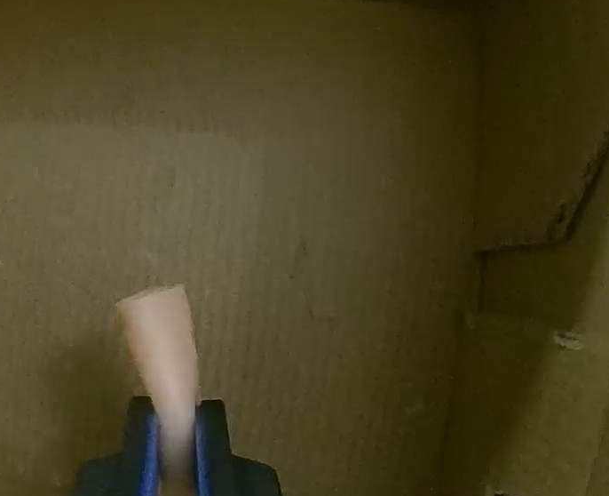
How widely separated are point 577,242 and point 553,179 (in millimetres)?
20

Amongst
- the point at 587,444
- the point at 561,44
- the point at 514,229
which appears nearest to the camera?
the point at 587,444

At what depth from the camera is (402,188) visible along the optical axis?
0.531 feet

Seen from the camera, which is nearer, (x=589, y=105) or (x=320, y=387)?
(x=589, y=105)

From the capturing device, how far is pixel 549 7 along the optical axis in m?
0.120

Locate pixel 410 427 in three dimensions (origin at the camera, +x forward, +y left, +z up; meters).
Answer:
(0.155, -0.033, -0.052)

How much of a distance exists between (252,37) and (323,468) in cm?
13.2

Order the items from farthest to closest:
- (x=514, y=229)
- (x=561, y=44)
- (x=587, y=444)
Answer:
1. (x=514, y=229)
2. (x=561, y=44)
3. (x=587, y=444)

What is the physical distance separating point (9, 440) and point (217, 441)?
0.089 metres

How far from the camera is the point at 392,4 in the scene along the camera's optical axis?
0.538ft

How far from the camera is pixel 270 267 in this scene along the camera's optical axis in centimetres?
15.7

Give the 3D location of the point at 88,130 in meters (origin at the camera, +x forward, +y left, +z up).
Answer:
(0.158, 0.066, 0.037)

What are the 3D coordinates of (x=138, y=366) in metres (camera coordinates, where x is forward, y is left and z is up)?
(0.113, 0.036, -0.026)

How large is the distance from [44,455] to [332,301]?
0.099 meters

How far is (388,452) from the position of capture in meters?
0.153

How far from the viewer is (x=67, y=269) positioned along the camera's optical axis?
0.153 meters

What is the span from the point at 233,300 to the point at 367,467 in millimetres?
63

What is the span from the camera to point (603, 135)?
10.1cm

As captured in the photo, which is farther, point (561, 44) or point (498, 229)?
point (498, 229)

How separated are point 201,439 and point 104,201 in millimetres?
86

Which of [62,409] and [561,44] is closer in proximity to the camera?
[561,44]

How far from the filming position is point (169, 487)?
10.8 centimetres

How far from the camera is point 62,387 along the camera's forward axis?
14.8cm
